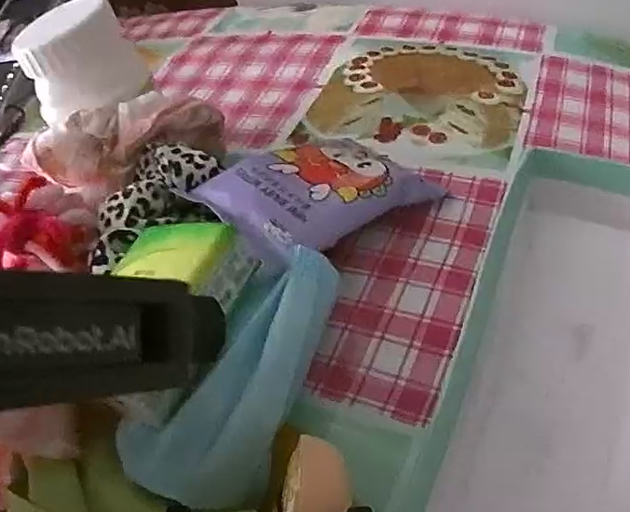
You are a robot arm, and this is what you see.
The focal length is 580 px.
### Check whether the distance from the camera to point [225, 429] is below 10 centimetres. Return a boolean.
False

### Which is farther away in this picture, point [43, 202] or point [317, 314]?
Point [43, 202]

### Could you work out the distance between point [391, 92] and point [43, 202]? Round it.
Approx. 19 centimetres

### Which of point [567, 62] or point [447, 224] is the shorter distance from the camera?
Point [447, 224]

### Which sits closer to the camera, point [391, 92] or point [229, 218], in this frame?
Point [229, 218]

